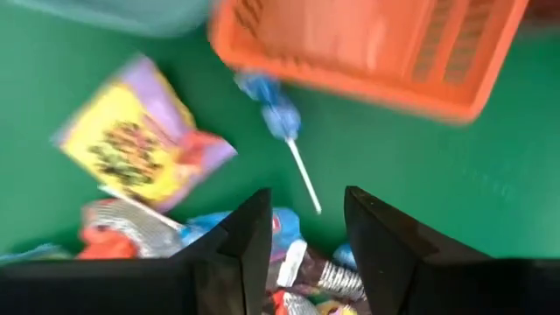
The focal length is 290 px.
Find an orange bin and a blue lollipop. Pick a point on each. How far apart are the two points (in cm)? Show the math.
Orange bin: at (384, 52), depth ≈ 16.5 cm
Blue lollipop: at (279, 118), depth ≈ 16.1 cm
Offset in the image plane ≈ 7.3 cm
Depth offset = 16.5 - 16.1 = 0.4 cm
Total distance = sqrt(offset in the image plane^2 + depth offset^2) = sqrt(7.3^2 + 0.4^2) = 7.3 cm
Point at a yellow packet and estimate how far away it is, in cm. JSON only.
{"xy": [136, 136], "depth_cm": 16.0}
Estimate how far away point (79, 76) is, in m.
0.17
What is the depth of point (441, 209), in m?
0.19
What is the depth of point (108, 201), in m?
0.17
